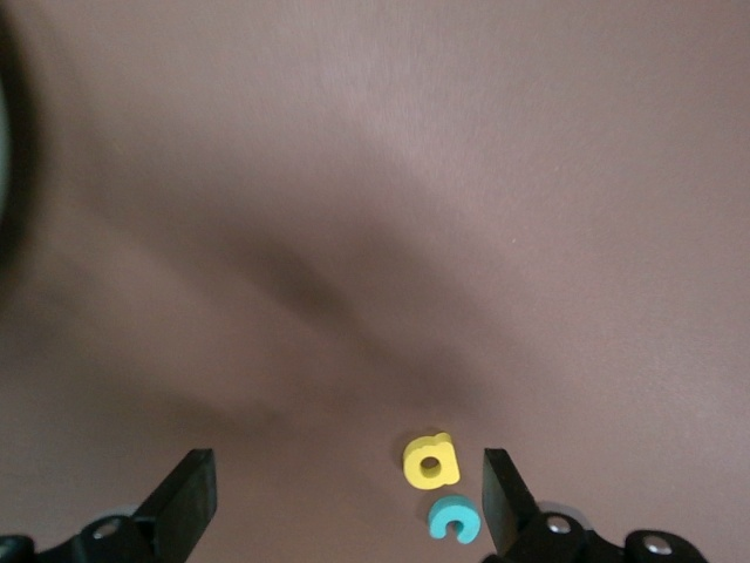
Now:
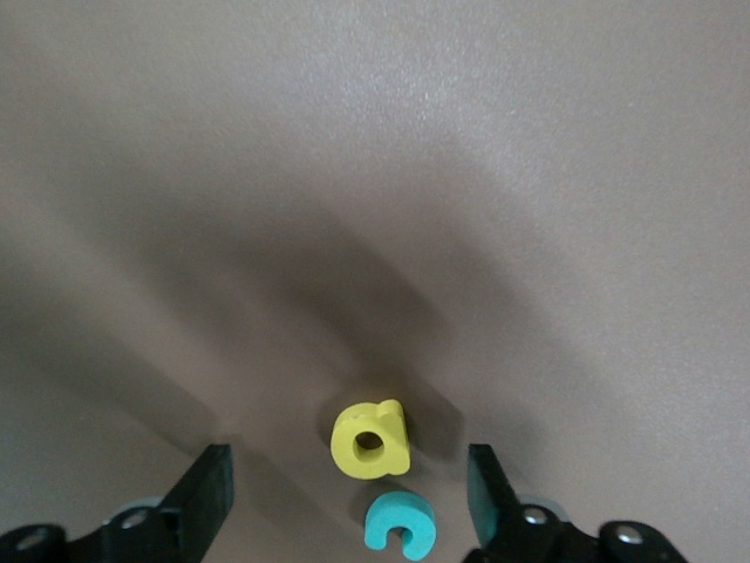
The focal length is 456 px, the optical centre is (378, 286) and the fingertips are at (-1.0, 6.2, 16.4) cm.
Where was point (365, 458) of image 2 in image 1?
[428, 475]
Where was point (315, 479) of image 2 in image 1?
[394, 492]
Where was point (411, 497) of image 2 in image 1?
[461, 499]
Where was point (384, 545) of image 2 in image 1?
[444, 535]
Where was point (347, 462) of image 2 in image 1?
[416, 479]
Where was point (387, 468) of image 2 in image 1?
[444, 480]
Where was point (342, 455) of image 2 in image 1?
[412, 475]
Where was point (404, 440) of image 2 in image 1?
[455, 459]
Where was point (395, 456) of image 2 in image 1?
[449, 472]
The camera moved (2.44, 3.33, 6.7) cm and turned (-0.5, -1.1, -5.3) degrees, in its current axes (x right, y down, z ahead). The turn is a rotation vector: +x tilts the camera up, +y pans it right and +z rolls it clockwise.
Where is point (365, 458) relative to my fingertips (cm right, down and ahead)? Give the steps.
In image 1: (428, 475)
Lens distortion: small
Corrected for the turn = (428, 475) rotated by (0.5, 1.1, 5.3) degrees = (419, 475)
Shift in x = 419 - 365 = 54 px
Pixels from centre = 419 - 378 = 41 px
Depth = (focal length * move right - pixels from centre * move ahead) / shift = (456 * 2.44 - 41 * 6.7) / 54 = (1112.64 - 274.7) / 54 = 837.94 / 54 = 15.5 cm
Right of the camera = (x - centre x) * depth / focal length = (365 - 378) * 15.5 / 456 = -0.4 cm
Down from the camera = (y - centre y) * depth / focal length = (458 - 286) * 15.5 / 456 = 5.8 cm
Offset = (right, down, depth) - fingertips = (-0.4, 5.8, 15.5) - (-1.0, 6.2, 16.4) = (0.6, -0.4, -0.9) cm
Is that point where the fingertips would close? yes
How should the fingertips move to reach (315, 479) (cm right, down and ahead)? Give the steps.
In image 1: (394, 492)
Lens distortion: small
Corrected for the turn = (394, 492) rotated by (0.5, 1.1, 5.3) degrees = (384, 488)
Shift in x = 384 - 315 = 69 px
Pixels from centre = 384 - 378 = 6 px
Depth = (focal length * move right - pixels from centre * move ahead) / shift = (456 * 2.44 - 6 * 6.7) / 69 = (1112.64 - 40.2) / 69 = 1072.44 / 69 = 15.5 cm
Right of the camera = (x - centre x) * depth / focal length = (315 - 378) * 15.5 / 456 = -2.1 cm
Down from the camera = (y - centre y) * depth / focal length = (479 - 286) * 15.5 / 456 = 6.6 cm
Offset = (right, down, depth) - fingertips = (-2.1, 6.6, 15.5) - (-1.0, 6.2, 16.4) = (-1.1, 0.4, -0.9) cm
Is that point where the fingertips would close? yes
